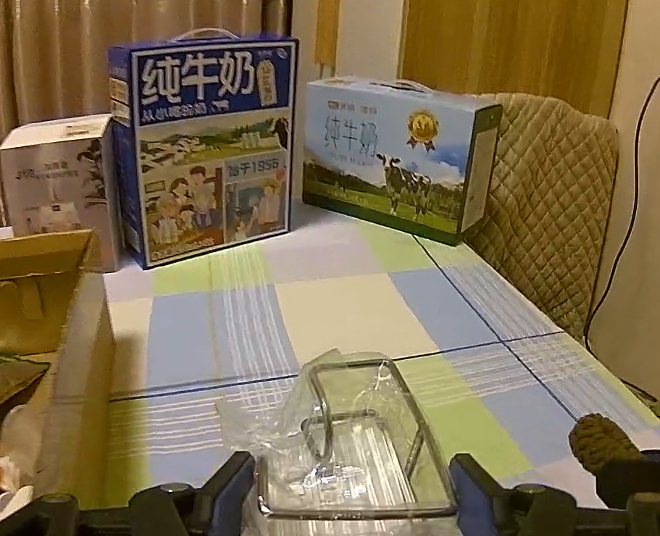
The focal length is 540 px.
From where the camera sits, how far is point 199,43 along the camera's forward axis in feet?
1.943

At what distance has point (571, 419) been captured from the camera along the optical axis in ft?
1.480

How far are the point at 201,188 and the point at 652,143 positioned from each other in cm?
86.7

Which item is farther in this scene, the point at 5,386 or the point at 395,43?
the point at 395,43

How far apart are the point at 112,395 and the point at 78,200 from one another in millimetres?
272

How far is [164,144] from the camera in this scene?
61.8 centimetres

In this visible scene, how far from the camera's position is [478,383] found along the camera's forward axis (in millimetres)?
501

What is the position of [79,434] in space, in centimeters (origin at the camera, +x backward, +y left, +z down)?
(-31.0, 16.3, 10.3)

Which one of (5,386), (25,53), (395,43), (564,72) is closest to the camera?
(5,386)

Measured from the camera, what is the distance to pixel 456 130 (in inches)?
27.93

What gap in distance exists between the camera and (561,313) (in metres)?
1.114

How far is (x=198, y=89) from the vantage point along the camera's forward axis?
615mm

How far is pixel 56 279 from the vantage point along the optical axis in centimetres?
47.4

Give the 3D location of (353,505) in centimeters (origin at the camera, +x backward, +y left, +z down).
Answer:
(-14.1, -0.6, 6.6)

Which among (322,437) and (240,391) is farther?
(240,391)

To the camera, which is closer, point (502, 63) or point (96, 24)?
point (502, 63)

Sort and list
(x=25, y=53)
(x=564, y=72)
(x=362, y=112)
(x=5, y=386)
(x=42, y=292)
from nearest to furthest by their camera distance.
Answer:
(x=5, y=386), (x=42, y=292), (x=362, y=112), (x=564, y=72), (x=25, y=53)

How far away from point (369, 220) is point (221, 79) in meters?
0.329

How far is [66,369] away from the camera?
0.987 feet

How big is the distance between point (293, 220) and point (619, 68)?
30.70 inches

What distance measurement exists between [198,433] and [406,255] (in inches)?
16.24

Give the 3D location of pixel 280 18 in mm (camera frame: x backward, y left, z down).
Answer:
(-1514, 156, -761)

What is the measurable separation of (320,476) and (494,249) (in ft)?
2.972
